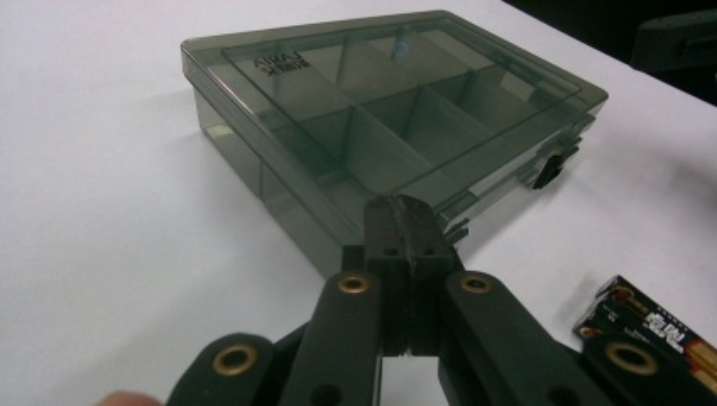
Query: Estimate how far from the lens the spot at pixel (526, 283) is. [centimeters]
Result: About 17.1cm from the camera.
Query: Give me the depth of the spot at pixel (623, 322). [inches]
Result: 5.9in or so.
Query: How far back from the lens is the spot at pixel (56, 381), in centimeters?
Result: It's roughly 10.8cm from the lens.
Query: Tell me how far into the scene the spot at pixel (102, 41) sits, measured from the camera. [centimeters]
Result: The spot at pixel (102, 41) sits about 23.0cm away.
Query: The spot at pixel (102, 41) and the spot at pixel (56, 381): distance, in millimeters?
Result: About 211mm apart.
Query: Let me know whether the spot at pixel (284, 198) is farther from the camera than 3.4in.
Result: yep
